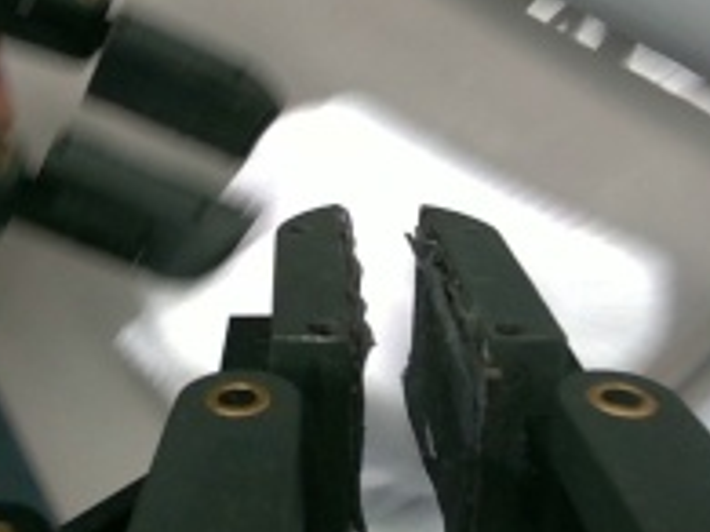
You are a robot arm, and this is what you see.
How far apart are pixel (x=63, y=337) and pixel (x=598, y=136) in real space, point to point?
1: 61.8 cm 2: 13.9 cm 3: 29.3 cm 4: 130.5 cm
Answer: 2
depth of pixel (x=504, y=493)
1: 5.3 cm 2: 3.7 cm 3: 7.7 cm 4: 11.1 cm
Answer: 3
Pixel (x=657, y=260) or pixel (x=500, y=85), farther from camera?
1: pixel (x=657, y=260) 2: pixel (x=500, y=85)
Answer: 2
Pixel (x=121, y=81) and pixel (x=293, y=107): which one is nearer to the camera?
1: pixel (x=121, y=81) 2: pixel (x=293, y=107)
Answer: 1
